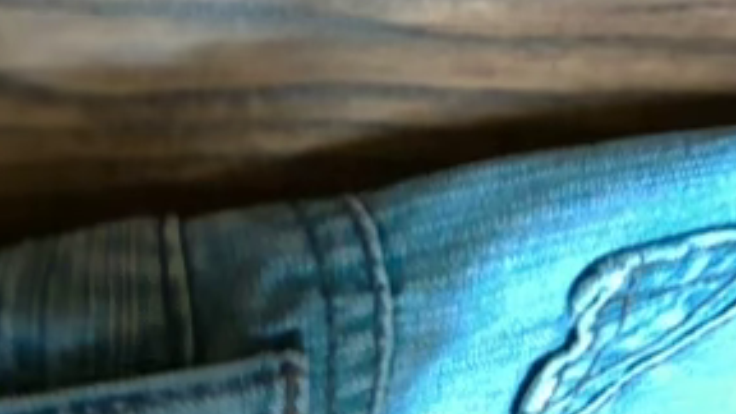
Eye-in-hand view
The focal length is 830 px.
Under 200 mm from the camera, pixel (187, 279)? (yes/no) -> yes
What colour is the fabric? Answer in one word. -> Blue
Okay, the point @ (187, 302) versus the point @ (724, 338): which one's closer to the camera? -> the point @ (187, 302)
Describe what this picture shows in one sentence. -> A blurry close-up of blue denim clothing with thick seams and decorative stitching, lying on a brown surface with a wood-like grain.
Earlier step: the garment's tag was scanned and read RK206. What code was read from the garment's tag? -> RK206
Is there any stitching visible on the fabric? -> Yes, there is.
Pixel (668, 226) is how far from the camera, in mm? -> 138 mm
